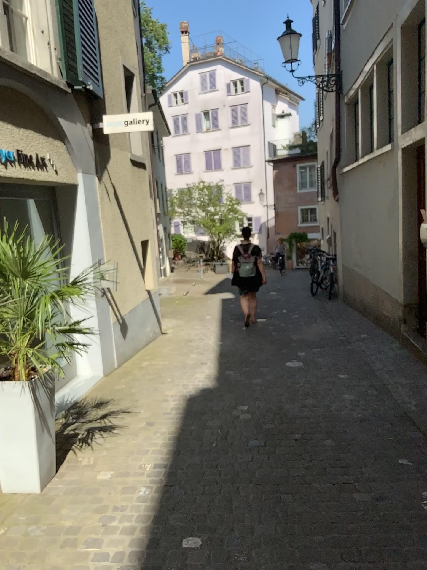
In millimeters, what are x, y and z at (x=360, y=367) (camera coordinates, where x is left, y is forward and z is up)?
(-1510, 4941, -869)

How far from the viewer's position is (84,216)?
16.1 ft

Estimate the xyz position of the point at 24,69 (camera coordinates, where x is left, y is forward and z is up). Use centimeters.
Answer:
(151, 380, 170)

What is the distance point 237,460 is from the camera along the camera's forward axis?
311 cm

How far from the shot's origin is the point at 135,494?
2760 mm

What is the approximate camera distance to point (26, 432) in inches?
110

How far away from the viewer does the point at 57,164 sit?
14.5 feet

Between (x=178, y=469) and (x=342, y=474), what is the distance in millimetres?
1016

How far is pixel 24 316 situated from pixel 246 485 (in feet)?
5.64

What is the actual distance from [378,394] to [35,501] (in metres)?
2.86

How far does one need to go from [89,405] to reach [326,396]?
212 centimetres

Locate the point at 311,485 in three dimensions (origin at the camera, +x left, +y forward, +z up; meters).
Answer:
(-0.56, 2.77, -1.17)

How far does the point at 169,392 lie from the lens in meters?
4.57

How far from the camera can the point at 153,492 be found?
2.78 meters

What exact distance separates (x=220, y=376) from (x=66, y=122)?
2956 mm

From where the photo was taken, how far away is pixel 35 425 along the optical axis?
2.81 metres

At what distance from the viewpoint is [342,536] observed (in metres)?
2.30

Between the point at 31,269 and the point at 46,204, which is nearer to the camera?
the point at 31,269

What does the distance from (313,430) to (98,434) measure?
1.63 metres
